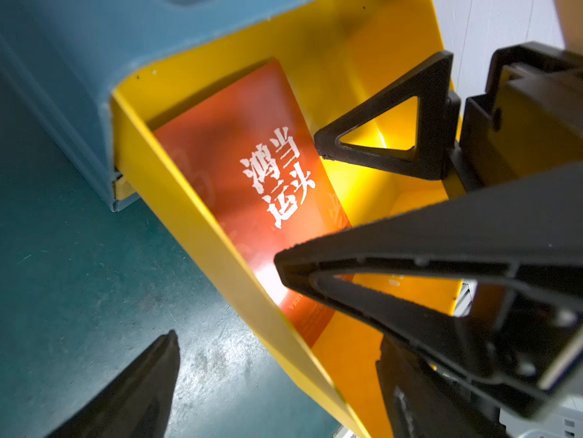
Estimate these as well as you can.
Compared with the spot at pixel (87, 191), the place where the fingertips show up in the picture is lower.
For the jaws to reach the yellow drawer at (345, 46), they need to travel 52 millimeters to the right, 113 millimeters up and 169 millimeters forward.
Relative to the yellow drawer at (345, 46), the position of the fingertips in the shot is lower.
